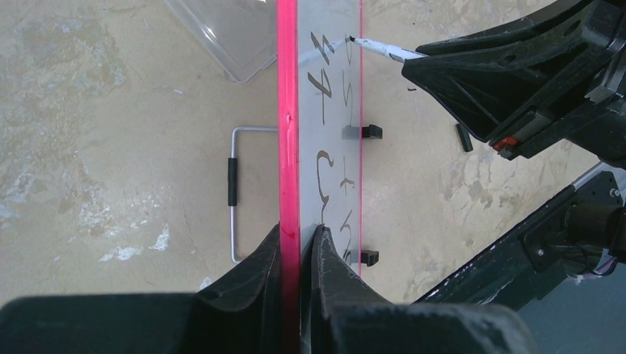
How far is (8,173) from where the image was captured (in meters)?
0.296

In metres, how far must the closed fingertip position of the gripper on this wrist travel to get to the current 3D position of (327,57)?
0.090

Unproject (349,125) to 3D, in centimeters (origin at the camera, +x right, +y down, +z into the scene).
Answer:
(2.6, -4.5, 26.1)

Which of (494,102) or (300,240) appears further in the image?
(494,102)

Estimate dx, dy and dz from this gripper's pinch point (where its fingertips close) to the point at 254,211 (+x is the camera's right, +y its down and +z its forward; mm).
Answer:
(-65, 12, 213)

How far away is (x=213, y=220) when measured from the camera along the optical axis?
350 mm

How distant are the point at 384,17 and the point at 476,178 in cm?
24.9

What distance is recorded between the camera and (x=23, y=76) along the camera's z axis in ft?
0.963

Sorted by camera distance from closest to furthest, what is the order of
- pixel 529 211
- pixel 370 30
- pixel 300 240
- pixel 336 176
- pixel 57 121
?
pixel 300 240 → pixel 336 176 → pixel 57 121 → pixel 370 30 → pixel 529 211

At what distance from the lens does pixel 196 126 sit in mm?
338

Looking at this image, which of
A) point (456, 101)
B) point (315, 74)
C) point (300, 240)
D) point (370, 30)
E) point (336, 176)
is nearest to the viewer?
point (300, 240)

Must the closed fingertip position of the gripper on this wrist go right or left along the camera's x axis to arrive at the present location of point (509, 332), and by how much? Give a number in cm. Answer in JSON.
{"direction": "right", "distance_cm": 2.8}

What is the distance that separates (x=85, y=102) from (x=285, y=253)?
1.028ft

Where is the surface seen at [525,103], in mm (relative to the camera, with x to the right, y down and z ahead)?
(118, -43, 179)

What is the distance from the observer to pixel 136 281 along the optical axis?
0.333 meters

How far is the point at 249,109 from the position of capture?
0.352 m

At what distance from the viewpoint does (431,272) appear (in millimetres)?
436

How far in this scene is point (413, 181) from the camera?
1.366 feet

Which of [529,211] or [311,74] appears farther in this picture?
[529,211]

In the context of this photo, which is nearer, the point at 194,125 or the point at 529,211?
the point at 194,125

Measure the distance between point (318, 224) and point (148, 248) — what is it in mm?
269

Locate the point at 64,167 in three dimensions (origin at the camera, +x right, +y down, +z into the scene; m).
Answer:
(-0.249, -0.013, 0.308)

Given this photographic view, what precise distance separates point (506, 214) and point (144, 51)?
20.11 inches

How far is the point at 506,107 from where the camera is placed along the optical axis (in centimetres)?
20.0

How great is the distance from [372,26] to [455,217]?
0.903ft

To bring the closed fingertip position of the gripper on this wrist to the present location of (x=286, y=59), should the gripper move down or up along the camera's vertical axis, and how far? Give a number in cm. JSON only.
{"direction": "up", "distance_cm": 6.4}

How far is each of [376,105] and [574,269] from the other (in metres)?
0.422
